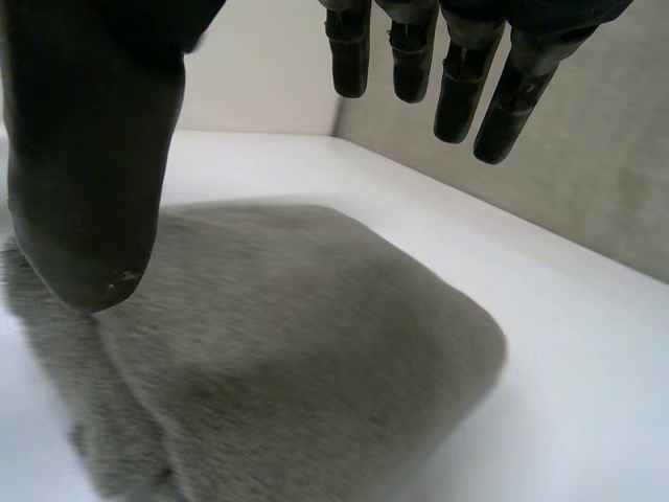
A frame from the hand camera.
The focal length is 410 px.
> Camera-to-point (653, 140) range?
542 millimetres
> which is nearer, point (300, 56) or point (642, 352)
point (642, 352)
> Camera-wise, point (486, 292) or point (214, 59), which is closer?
point (486, 292)
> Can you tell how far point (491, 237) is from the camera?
546 millimetres
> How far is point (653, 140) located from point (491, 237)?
252 millimetres
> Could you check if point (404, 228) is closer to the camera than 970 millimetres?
yes
